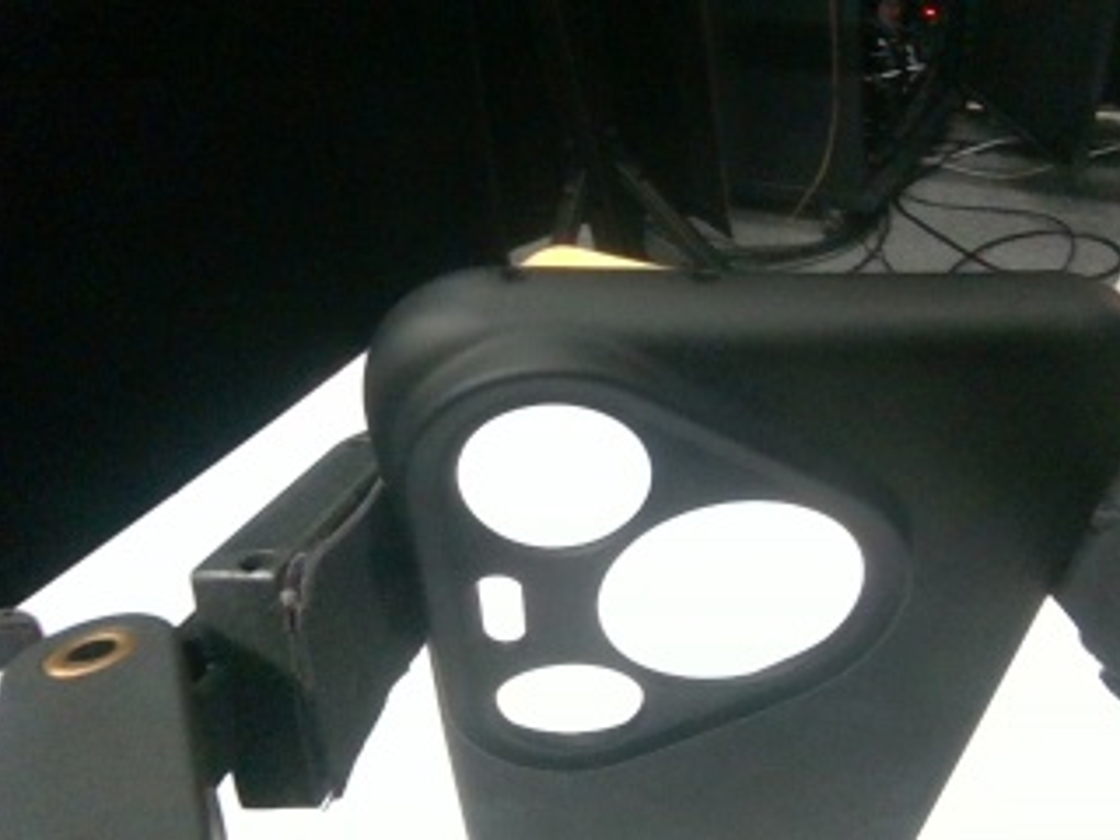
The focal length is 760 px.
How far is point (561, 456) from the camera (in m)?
0.070
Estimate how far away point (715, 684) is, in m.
0.088
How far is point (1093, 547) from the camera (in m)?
0.084
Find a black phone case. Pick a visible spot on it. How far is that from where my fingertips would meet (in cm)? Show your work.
Where the fingertips would meet: pixel (723, 475), depth ≈ 11.2 cm
Black phone case: pixel (747, 579), depth ≈ 8.0 cm
Ahead = object depth - fingertip depth = 8.0 - 11.2 = -3.2 cm
Right of the fingertips ≈ 0.0 cm
Down from the fingertips ≈ 0.9 cm
Straight-line distance = sqrt(ahead^2 + right^2 + down^2) = sqrt((-3.2)^2 + 0.0^2 + 0.9^2) = 3.3 cm
